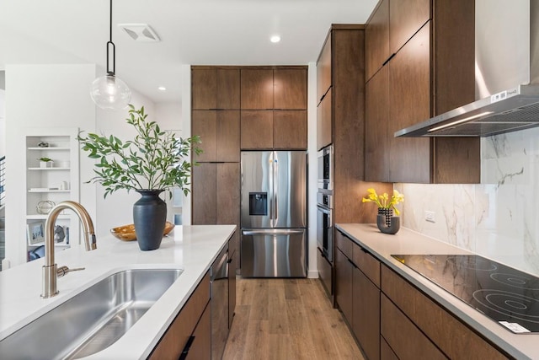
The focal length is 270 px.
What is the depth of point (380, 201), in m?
2.451
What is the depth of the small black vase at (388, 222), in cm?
226.2
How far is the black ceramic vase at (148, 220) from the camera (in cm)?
158.0
